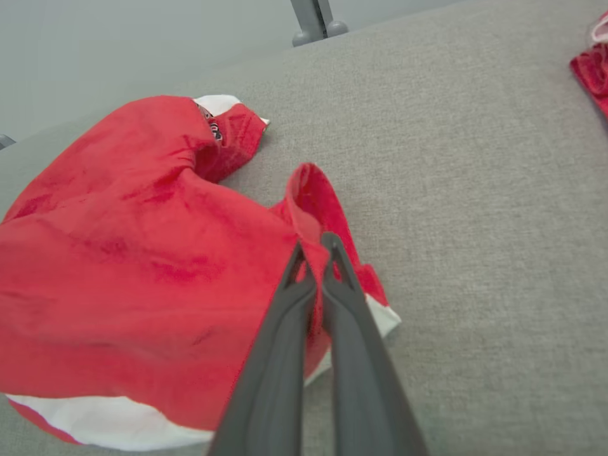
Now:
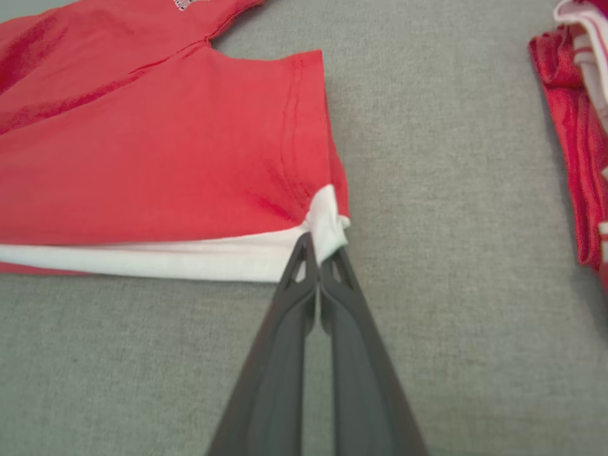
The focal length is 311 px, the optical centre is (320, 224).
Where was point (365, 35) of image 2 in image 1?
[415, 78]
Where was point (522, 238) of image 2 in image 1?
out of view
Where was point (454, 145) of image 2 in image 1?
[524, 157]
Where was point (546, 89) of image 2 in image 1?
[597, 99]
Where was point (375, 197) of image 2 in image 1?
[460, 211]
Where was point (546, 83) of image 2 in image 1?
[596, 94]
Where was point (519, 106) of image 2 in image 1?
[575, 117]
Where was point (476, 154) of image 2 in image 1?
[547, 162]
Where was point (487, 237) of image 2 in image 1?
[577, 233]
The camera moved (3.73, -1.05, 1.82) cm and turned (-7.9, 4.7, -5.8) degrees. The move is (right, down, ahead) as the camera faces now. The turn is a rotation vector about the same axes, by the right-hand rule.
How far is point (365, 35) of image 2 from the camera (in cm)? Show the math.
Match in image 1: (415, 78)
Lens distortion: small
Corrected for the turn = (415, 78) rotated by (7.9, -4.7, 5.8) degrees = (411, 36)
Disparity in x = 411 − 365 = 46 px
Pixels from centre = 411 − 320 = 91 px
Depth = (focal length × move right − pixels from centre × move ahead) / disparity = (311 × 3.73 − 91 × 1.82) / 46 = (1160.03 − 165.62) / 46 = 994.41 / 46 = 21.6 cm
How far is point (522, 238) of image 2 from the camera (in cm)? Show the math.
Match in image 1: out of view, so can't triangulate
Depth by eye ≈ 13.9 cm
